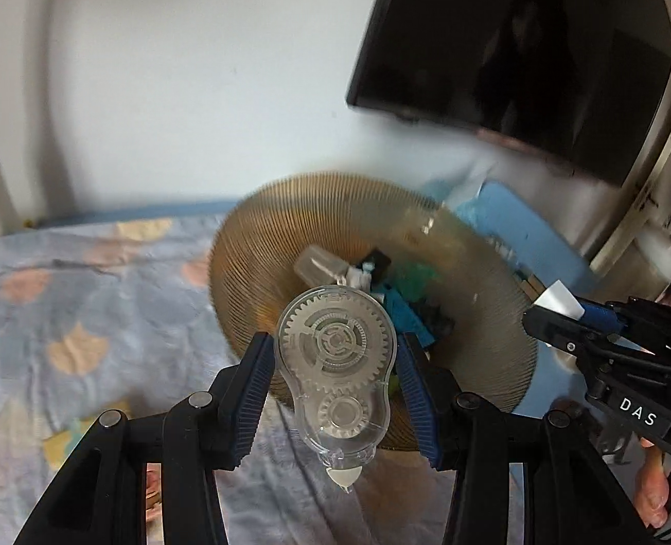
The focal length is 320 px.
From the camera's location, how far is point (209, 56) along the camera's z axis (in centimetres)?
22.6

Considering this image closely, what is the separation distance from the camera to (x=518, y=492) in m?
0.186

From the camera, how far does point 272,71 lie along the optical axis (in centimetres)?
26.3

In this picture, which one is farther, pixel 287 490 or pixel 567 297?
pixel 287 490

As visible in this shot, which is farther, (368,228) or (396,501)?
(368,228)

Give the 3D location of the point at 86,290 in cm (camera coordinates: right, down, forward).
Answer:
(-21.7, 1.9, 21.3)

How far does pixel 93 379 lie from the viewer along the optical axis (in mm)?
173

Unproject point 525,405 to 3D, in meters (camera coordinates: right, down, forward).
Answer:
(0.190, 0.135, 0.256)

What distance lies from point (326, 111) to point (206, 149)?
0.139 meters

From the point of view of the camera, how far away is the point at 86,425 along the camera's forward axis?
0.481 ft

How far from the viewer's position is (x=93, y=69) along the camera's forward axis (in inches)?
6.99

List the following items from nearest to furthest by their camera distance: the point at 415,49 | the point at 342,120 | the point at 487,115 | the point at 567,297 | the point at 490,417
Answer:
1. the point at 490,417
2. the point at 567,297
3. the point at 415,49
4. the point at 487,115
5. the point at 342,120

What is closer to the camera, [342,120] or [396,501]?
[396,501]

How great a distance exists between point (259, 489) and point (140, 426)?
13.7cm

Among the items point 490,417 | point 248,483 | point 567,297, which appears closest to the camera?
point 490,417

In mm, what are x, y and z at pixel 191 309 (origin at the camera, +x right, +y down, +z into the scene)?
(-118, 31, 240)

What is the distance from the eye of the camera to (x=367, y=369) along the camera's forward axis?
11.4 cm

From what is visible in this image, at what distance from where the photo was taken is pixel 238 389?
0.260 feet

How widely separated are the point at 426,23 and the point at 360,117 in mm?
165

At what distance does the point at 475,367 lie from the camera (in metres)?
0.233

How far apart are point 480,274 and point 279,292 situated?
0.650 feet

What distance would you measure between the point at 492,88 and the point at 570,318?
24.0cm

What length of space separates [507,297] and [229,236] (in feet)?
0.809
